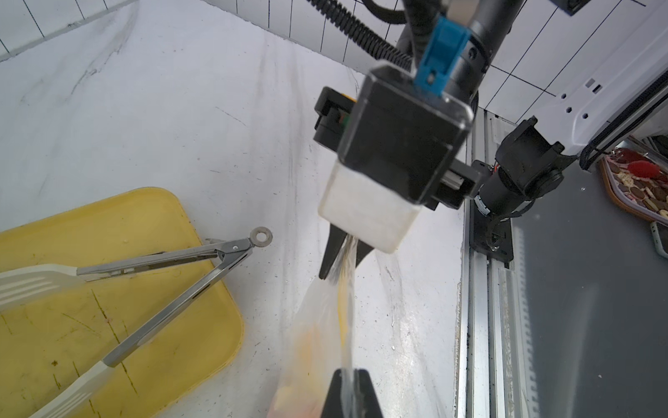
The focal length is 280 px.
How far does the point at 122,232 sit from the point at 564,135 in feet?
1.70

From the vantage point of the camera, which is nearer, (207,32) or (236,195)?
(236,195)

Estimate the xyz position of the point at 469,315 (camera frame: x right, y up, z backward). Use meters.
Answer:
(0.177, -0.131, -0.353)

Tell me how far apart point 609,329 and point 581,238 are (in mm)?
150

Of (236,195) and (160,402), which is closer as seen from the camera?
(160,402)

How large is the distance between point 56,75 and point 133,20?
18.4cm

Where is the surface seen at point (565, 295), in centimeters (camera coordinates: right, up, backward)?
(34.7, -12.1, -39.9)

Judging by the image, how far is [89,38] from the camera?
0.48 meters

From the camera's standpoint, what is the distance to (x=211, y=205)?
358mm

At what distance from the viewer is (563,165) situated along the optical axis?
34.7cm

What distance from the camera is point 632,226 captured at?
1.712 ft

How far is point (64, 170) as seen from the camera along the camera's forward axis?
13.41 inches

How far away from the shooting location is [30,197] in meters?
0.32

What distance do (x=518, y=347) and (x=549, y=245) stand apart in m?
0.20

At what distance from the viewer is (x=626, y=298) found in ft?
1.38

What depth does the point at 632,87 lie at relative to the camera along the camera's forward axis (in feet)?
0.93

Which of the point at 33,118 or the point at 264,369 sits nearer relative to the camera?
the point at 264,369

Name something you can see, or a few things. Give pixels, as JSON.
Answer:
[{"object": "resealable bag", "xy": [319, 336]}]
